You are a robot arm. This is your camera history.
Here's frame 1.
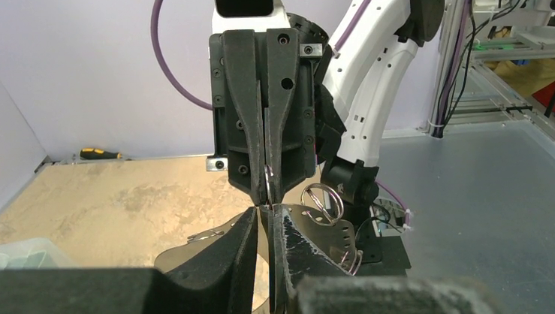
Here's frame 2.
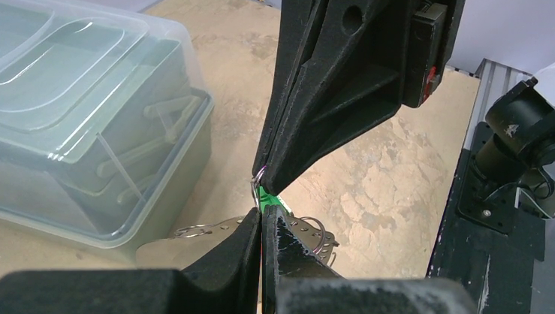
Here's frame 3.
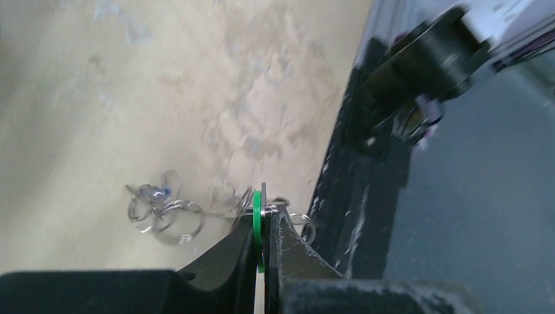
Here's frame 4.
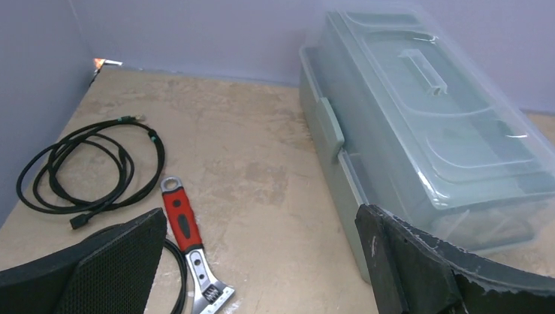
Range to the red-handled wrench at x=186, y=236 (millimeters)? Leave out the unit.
451
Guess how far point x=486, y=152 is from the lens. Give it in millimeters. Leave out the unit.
327
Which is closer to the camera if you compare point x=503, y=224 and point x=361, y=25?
point x=503, y=224
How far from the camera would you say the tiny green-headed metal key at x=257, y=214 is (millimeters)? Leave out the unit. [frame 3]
127
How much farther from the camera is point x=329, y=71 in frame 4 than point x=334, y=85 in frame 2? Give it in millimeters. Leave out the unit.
350
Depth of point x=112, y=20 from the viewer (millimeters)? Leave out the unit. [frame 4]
643
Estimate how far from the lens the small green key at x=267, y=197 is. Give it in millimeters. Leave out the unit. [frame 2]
150
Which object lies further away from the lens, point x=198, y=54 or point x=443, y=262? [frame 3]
point x=443, y=262
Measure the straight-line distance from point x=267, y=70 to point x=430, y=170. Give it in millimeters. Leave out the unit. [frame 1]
596
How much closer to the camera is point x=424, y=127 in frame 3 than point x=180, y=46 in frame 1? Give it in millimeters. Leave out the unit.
245
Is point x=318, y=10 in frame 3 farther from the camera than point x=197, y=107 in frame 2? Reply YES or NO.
YES.
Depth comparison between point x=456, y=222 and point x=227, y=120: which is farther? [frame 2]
point x=227, y=120
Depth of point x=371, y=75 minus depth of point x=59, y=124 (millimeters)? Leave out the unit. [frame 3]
142
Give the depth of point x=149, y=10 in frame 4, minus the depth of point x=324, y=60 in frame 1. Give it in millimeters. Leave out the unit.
294
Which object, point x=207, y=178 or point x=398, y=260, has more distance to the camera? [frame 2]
point x=207, y=178
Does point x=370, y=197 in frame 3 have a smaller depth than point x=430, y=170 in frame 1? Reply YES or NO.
YES.
